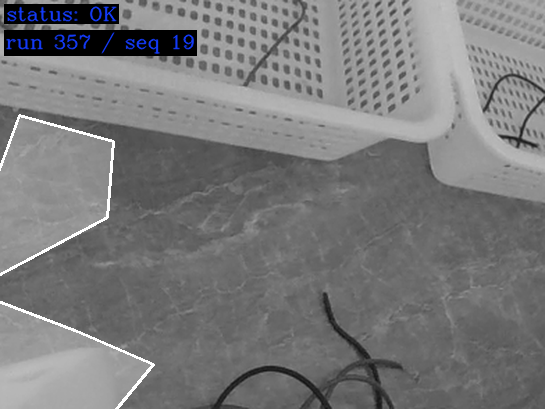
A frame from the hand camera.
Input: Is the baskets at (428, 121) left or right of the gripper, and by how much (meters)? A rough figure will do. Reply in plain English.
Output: The arm's lateral step to align the jaws with the baskets at (428, 121) is 0.04 m to the right.
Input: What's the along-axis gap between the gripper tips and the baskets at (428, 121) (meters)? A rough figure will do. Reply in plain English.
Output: The along-axis distance from the fingertips to the baskets at (428, 121) works out to 0.25 m.
